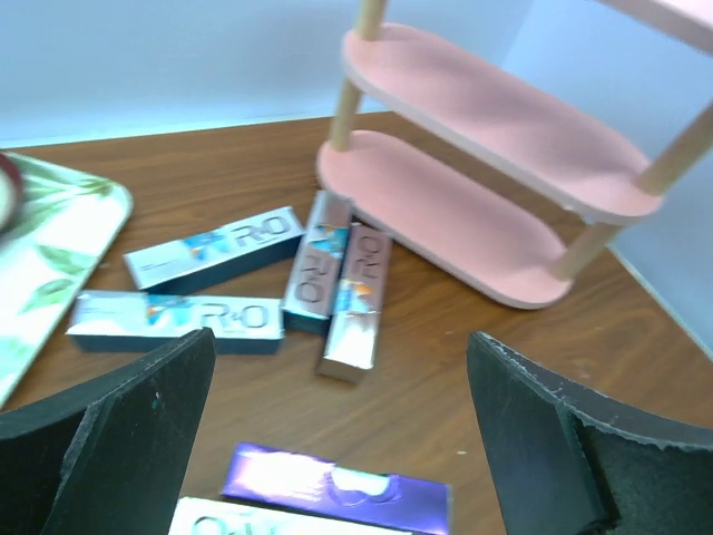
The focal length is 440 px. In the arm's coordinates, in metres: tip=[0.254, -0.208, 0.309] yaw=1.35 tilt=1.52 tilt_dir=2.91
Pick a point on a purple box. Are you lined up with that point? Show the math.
Purple box: pixel (305, 484)
Spot straight below the gripper: (276, 496)
Offset right in the picture ≈ 0.022 m
Offset up in the picture ≈ 0.010 m
Picture right, in the arm's axes = (cos(yaw), sin(yaw)) = (cos(1.35), sin(1.35)) = (0.219, 0.976)
Picture up, in the arm's axes = (-sin(yaw), cos(yaw)) = (-0.976, 0.219)
Move = offset right × picture right + offset up × picture up = 0.022 × (0.219, 0.976) + 0.010 × (-0.976, 0.219) = (-0.005, 0.024) m
New position = tip + move = (0.254, -0.208) + (-0.005, 0.024) = (0.249, -0.184) m
Distance to move = √((-0.005)² + 0.024²) = 0.025 m
Lined up (within 0.02 m)? 0.025 ≥ 0.02, so no
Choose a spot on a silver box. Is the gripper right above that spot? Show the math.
Silver box: pixel (348, 359)
Spot straight below the gripper: (276, 496)
Offset right in the picture ≈ 0.056 m
Offset up in the picture ≈ 0.125 m
Picture right, in the arm's axes = (cos(yaw), sin(yaw)) = (cos(1.35), sin(1.35)) = (0.219, 0.976)
Picture up, in the arm's axes = (-sin(yaw), cos(yaw)) = (-0.976, 0.219)
Move = offset right × picture right + offset up × picture up = 0.056 × (0.219, 0.976) + 0.125 × (-0.976, 0.219) = (-0.110, 0.082) m
New position = tip + move = (0.254, -0.208) + (-0.110, 0.082) = (0.144, -0.126) m
Distance to move = √((-0.110)² + 0.082²) = 0.137 m
Lined up (within 0.02 m)? 0.137 ≥ 0.02, so no
